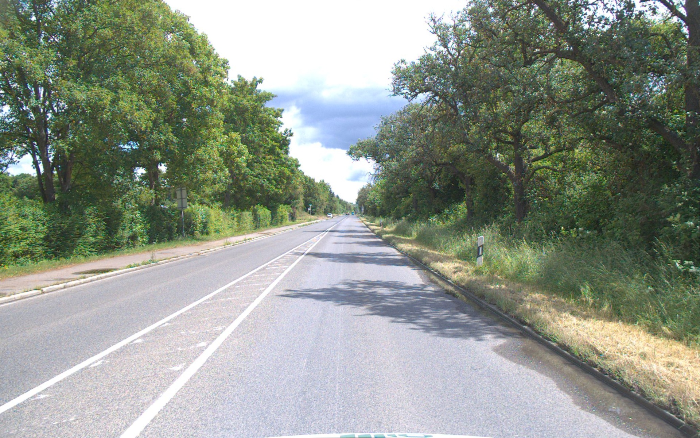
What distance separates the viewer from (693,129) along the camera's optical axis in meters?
10.7

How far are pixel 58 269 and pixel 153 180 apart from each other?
14.6 m

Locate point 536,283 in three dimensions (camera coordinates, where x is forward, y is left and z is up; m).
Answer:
(13.04, -4.01, -1.44)

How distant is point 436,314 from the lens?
953 centimetres

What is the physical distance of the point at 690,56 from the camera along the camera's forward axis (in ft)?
36.3

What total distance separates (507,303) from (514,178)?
1386cm

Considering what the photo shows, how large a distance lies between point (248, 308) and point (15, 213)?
482 inches

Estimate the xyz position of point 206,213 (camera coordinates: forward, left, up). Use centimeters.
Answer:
(4158, 1055, 11)

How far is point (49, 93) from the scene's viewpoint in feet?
76.7

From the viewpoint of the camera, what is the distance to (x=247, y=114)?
2127 inches

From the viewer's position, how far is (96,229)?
915 inches

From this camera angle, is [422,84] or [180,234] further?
[180,234]

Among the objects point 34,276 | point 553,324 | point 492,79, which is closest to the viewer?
point 553,324

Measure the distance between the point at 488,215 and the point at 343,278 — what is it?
15.0m

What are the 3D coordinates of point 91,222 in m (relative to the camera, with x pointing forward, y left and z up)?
(23.03, 10.33, -0.28)

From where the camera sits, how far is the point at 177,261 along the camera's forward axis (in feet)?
72.4

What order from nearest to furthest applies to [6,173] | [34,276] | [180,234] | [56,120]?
1. [34,276]
2. [56,120]
3. [6,173]
4. [180,234]

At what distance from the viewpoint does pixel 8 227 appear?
17694mm

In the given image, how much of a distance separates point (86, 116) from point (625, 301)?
20405 millimetres

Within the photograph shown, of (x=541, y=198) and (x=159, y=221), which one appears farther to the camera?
(x=159, y=221)

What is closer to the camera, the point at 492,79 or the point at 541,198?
the point at 492,79

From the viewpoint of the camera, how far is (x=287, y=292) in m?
11.8

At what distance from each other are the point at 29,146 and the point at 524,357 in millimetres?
23140
